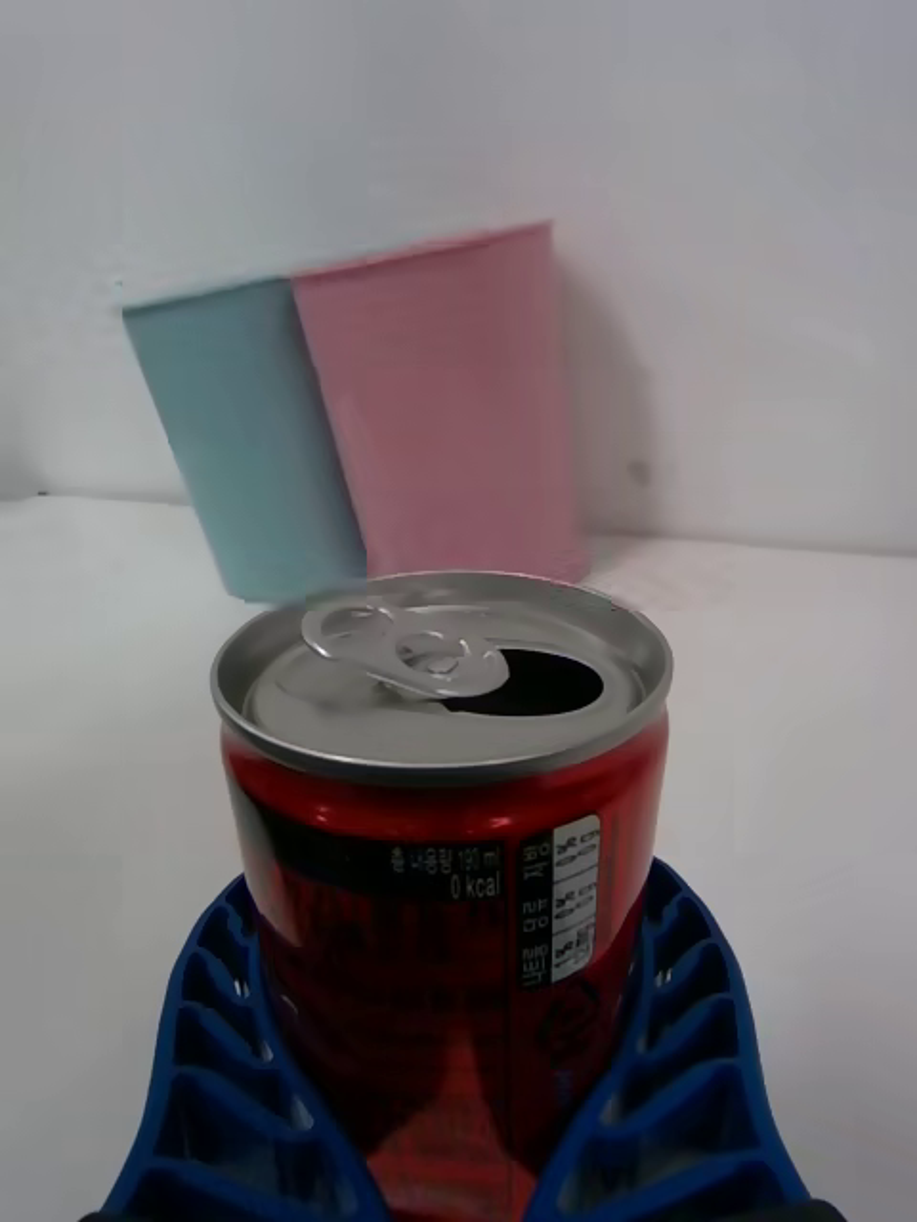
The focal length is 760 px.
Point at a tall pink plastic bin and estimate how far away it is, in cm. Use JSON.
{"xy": [447, 409], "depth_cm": 41.9}
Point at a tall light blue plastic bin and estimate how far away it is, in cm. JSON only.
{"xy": [239, 396], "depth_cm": 49.8}
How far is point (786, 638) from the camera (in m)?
0.406
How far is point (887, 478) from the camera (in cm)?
45.3
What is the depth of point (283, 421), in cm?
51.2
